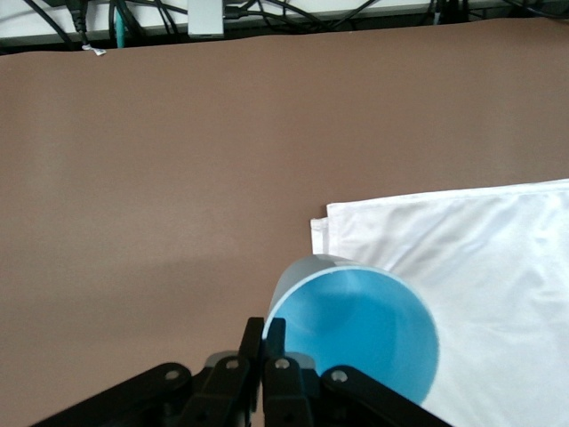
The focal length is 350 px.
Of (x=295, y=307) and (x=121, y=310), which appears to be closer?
(x=295, y=307)

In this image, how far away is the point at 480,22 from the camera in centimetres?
38.4

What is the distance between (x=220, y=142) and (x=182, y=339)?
0.715ft

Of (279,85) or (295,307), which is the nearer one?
(295,307)

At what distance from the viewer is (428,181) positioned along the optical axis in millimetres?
377

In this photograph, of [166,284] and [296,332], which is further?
[166,284]

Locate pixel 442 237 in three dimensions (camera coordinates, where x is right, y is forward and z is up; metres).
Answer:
(0.168, 0.372, -0.022)

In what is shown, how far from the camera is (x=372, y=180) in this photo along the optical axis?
37.7cm

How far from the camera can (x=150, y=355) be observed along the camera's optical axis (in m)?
0.371

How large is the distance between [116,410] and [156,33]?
42.5cm

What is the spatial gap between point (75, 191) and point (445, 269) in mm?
414

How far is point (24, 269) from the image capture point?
373 millimetres

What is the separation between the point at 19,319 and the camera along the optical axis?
14.63 inches

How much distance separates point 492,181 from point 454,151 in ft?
0.174

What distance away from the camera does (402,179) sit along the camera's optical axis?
1.237 feet

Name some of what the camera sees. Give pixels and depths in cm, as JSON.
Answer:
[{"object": "blue cup", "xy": [356, 343], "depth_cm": 20.6}, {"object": "white cloth", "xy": [481, 249], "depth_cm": 37.3}]

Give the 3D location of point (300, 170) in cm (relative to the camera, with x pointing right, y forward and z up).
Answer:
(1.5, 37.8, 5.1)

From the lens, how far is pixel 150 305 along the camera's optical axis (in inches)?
14.69
